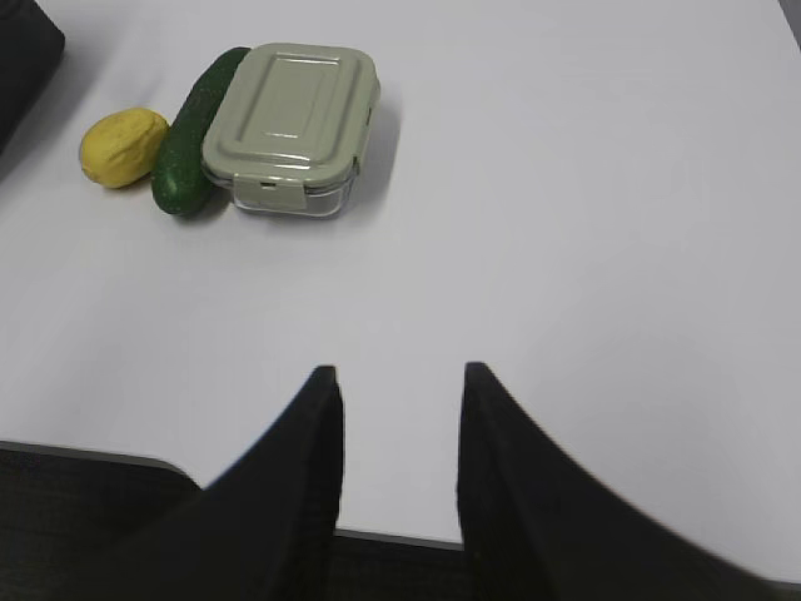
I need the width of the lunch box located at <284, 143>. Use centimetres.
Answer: Around 10.7 centimetres.
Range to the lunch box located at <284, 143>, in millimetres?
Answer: Around 404 millimetres.
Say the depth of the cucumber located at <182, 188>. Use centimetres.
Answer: Around 41.7 centimetres.
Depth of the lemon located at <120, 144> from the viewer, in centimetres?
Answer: Around 43.4 centimetres.
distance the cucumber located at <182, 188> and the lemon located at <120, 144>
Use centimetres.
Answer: Around 6.1 centimetres.
